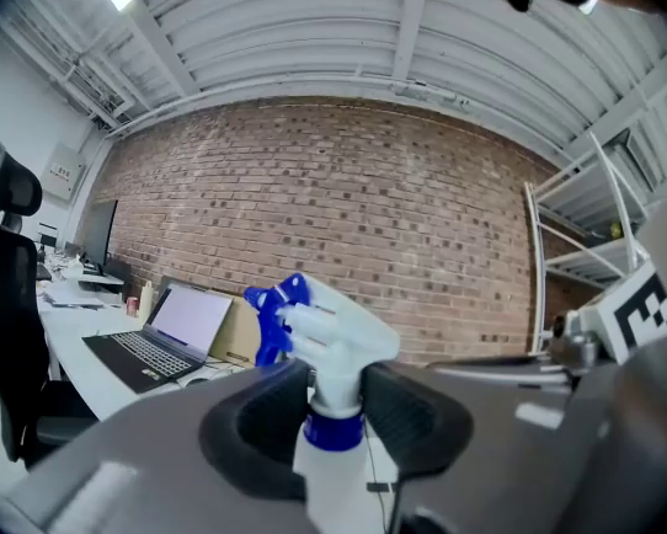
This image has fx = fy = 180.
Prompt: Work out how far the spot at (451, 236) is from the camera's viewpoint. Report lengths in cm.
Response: Roughly 89 centimetres.

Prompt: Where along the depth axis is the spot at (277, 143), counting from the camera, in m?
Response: Roughly 1.02 metres.

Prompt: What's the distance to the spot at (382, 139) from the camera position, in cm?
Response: Roughly 101 centimetres.

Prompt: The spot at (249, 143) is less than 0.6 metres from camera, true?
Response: Nope.

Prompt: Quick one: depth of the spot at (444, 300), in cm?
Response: Roughly 83 centimetres.

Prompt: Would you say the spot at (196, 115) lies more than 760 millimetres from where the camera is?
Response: Yep.

